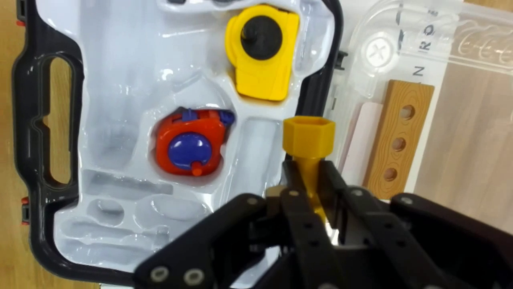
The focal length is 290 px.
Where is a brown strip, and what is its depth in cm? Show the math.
Location: (403, 128)
Edge pixels: (376, 135), (416, 145)
Size in pixels = sqrt((416 - 376)^2 + (145 - 135)^2) = 41 px
Physical size ≈ 3.8 cm
Distance from the camera = focal length * physical size / size in pixels = 290 * 3.8 / 41 = 26.9 cm
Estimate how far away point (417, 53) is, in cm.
26.0
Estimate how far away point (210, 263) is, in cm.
8.9
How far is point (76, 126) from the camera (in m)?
0.230
